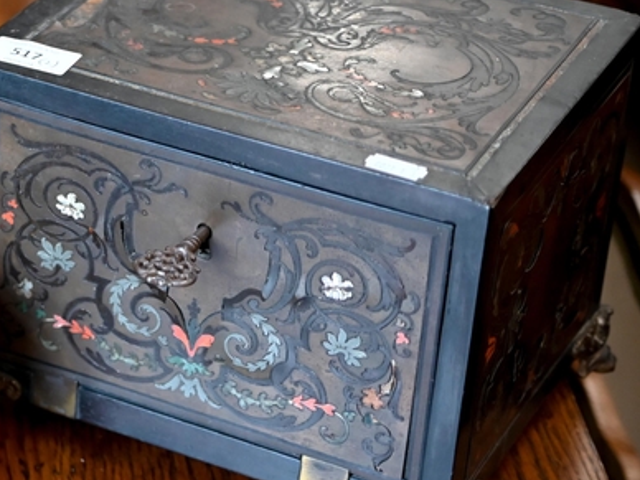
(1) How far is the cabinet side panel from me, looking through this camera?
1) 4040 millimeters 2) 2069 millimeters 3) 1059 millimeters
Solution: 3
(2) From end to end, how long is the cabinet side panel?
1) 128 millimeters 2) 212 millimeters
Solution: 2
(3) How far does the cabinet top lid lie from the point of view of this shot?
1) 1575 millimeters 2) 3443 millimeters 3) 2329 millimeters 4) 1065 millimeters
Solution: 4
